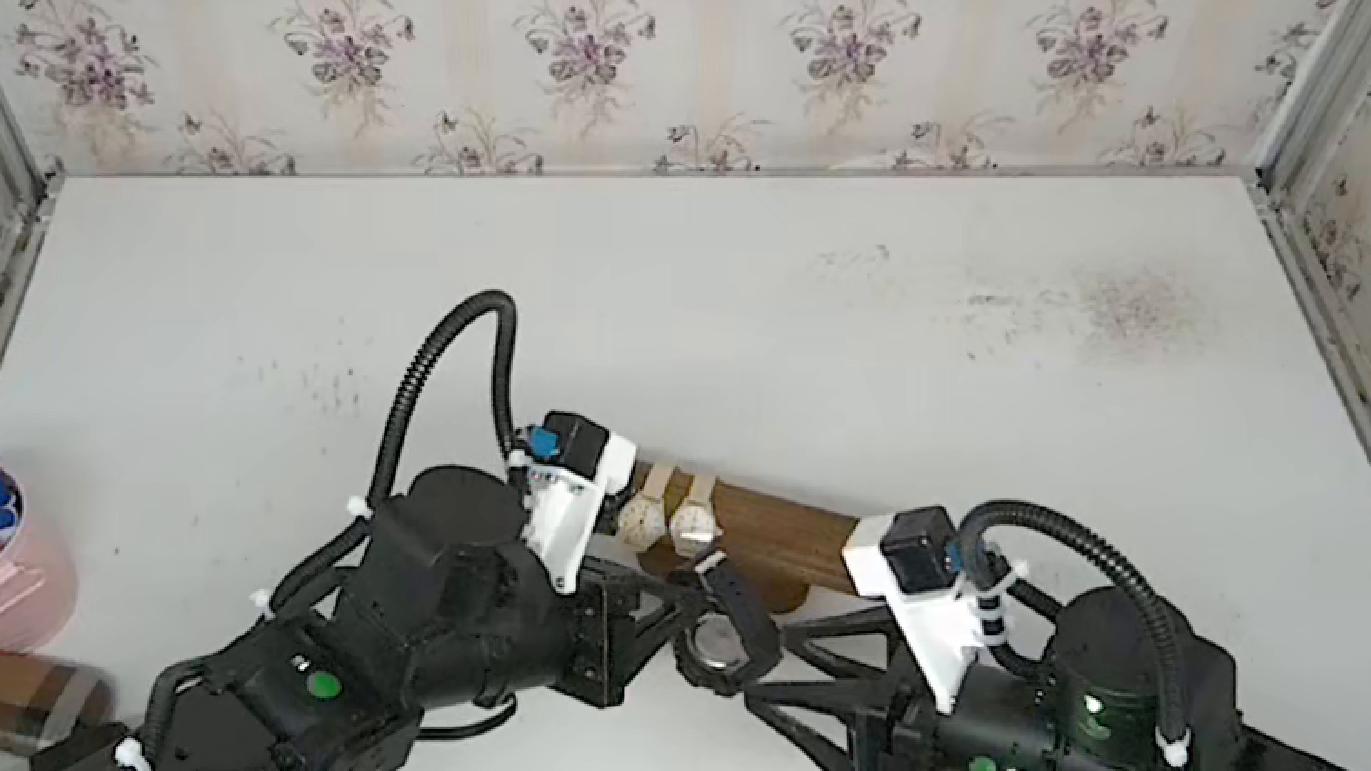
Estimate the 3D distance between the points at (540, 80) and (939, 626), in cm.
69.8
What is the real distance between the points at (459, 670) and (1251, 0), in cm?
89.6
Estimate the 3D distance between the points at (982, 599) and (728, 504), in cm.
30.9
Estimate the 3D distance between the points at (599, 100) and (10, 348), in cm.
54.3
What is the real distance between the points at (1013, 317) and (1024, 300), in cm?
2.3
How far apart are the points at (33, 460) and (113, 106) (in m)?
0.322
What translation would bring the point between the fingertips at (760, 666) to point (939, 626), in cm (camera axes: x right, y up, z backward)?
7.5, 4.0, 7.9
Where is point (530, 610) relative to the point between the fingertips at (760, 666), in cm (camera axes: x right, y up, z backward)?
-12.0, 3.6, 2.6
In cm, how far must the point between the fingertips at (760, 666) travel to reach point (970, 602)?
13.2
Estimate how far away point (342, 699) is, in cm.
58.6
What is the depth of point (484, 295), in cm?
61.9
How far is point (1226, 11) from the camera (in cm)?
114.2
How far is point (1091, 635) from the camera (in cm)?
56.3
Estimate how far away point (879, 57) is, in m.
1.178
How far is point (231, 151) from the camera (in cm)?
122.9
